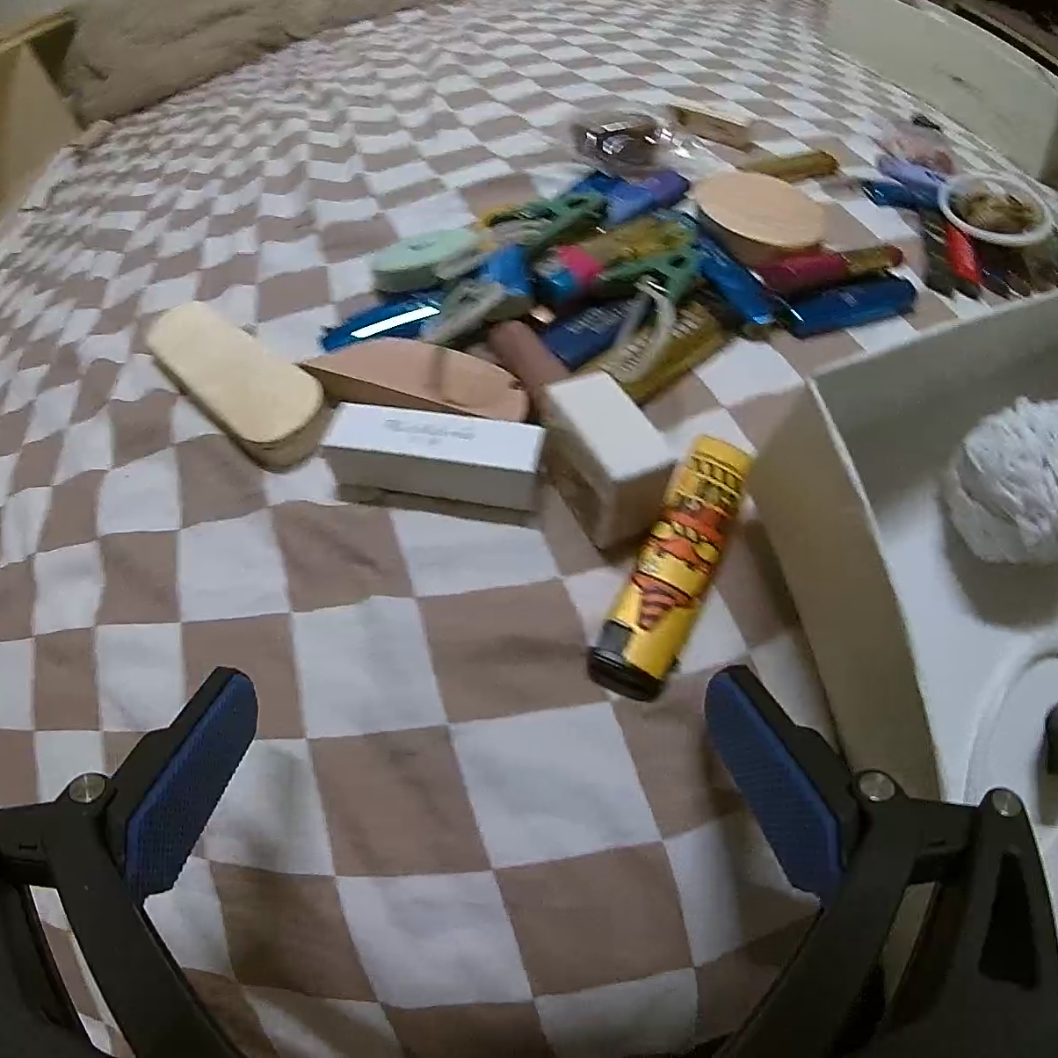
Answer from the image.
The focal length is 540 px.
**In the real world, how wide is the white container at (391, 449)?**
That'd be about 1.0in.

